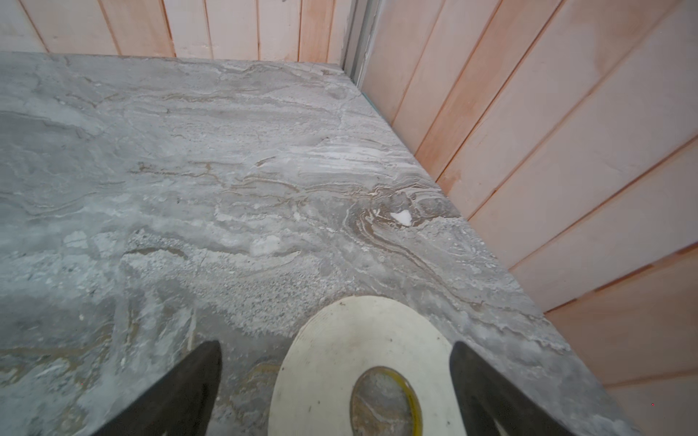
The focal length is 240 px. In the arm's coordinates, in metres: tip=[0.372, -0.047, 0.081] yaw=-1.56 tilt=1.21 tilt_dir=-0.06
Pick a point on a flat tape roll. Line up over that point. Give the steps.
Flat tape roll: pixel (339, 339)
Going straight down, the gripper lands at: (319, 384)
Gap right in the image ≈ 0.011 m
Gap up in the image ≈ 0.023 m
Image right, in the arm's axes = (cos(yaw), sin(yaw)) = (cos(-1.56), sin(-1.56)) = (0.011, -1.000)
Image up, in the arm's axes = (-sin(yaw), cos(yaw)) = (1.000, 0.011)
Move = gap right * image right + gap up * image up = 0.011 * (0.011, -1.000) + 0.023 * (1.000, 0.011) = (0.023, -0.011) m
Goal = tip + move = (0.372, -0.047) + (0.023, -0.011) = (0.395, -0.058) m
Length of the move = sqrt(0.023^2 + (-0.011)^2) = 0.025 m
Lined up to begin with (within 0.02 m)? 0.025 >= 0.02, so no
